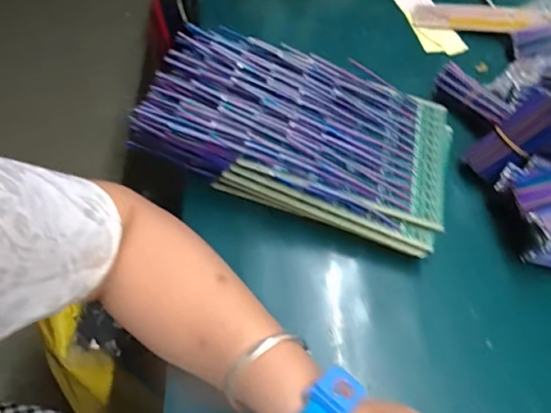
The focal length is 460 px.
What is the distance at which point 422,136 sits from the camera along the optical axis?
1.570 ft

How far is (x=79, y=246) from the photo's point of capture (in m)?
0.286

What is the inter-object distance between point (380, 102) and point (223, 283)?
278 mm

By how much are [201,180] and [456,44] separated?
424 millimetres

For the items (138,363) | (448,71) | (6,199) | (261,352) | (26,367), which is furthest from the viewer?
(26,367)

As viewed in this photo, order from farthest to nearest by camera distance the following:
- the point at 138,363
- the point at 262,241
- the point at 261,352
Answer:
the point at 138,363 → the point at 262,241 → the point at 261,352

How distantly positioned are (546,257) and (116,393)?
22.51 inches

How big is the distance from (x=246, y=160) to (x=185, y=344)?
168mm

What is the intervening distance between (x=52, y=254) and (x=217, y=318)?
10.9 centimetres

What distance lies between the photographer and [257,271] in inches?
17.99

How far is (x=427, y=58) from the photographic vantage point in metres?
0.632

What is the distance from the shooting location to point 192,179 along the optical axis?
1.495 feet

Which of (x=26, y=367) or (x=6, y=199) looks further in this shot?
(x=26, y=367)

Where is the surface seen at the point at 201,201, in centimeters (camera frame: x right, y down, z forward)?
(-7.5, -0.5, 46.4)

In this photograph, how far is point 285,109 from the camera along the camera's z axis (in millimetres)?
433

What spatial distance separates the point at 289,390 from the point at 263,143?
209mm

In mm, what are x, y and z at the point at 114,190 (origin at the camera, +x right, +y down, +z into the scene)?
(-124, -12, 356)

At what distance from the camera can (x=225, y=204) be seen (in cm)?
45.9

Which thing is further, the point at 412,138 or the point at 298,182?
the point at 412,138

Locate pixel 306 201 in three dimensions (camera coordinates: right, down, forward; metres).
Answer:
(0.028, -0.005, 0.418)

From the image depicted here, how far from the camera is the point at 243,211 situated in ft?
1.496

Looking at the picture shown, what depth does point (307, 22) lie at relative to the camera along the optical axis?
735 mm

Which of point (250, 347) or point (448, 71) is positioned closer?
point (250, 347)
